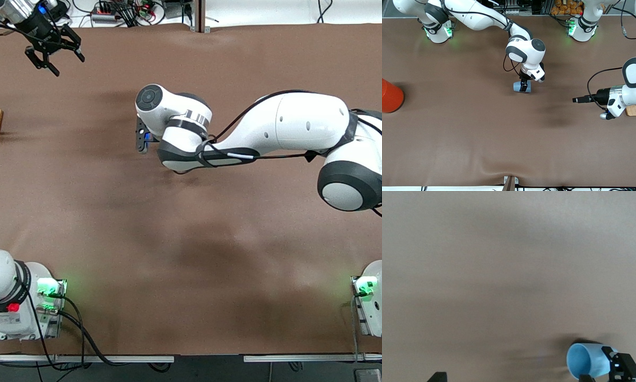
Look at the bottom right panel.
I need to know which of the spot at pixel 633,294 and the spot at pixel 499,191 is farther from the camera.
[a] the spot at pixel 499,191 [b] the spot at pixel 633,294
b
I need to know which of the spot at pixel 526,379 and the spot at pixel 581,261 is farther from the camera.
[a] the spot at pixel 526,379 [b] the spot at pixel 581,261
a
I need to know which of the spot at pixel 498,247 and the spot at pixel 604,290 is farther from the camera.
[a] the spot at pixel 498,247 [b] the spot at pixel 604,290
b
